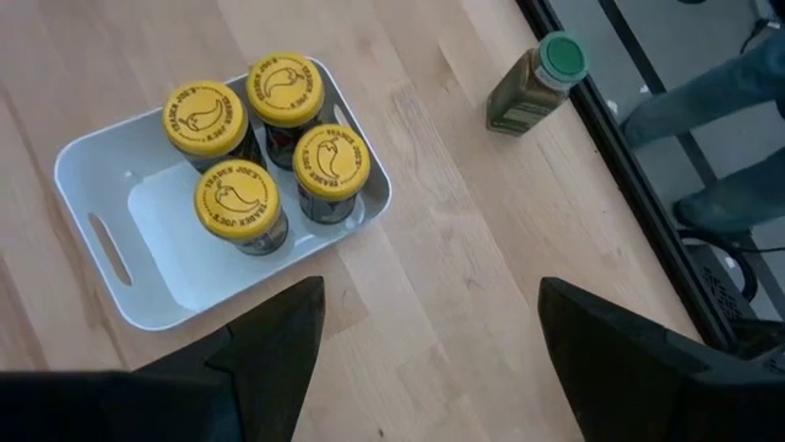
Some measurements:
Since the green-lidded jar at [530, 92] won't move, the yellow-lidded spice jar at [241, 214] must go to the right in the image to meet it.
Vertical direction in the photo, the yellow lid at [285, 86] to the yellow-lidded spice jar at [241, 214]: down.
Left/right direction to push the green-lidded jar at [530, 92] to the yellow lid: left.
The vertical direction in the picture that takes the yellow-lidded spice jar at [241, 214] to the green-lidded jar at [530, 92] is up.
